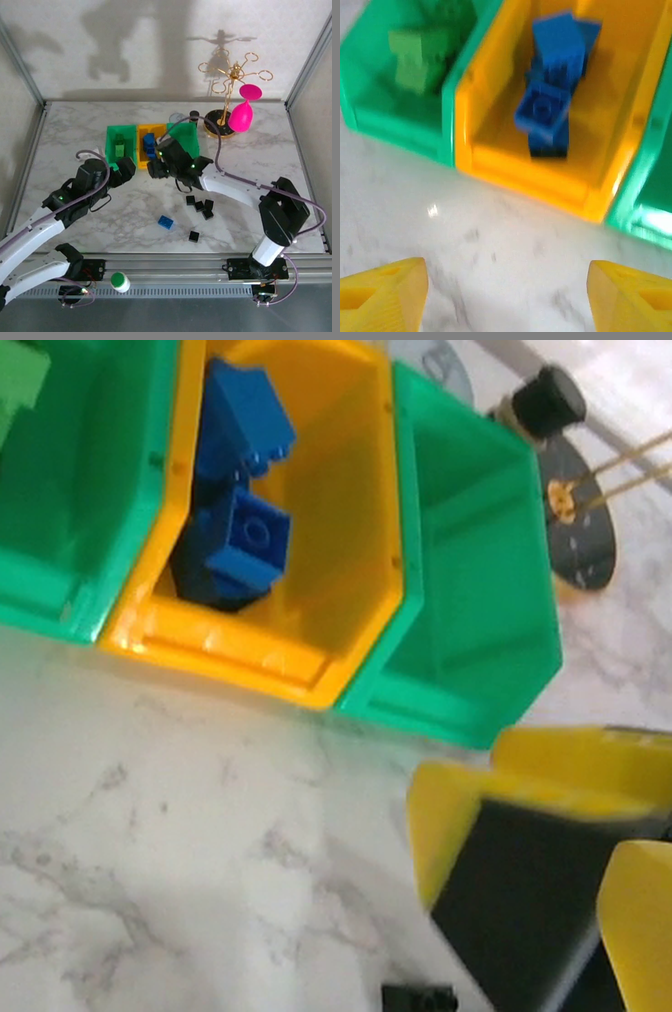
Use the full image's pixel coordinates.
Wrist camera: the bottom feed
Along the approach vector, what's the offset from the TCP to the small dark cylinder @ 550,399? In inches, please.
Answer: 14.3 in ahead.
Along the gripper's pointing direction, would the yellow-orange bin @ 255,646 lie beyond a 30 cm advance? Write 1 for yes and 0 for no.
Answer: 0
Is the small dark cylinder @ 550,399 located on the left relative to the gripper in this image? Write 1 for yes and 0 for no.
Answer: 0
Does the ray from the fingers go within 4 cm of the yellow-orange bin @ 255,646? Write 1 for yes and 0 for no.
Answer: 0
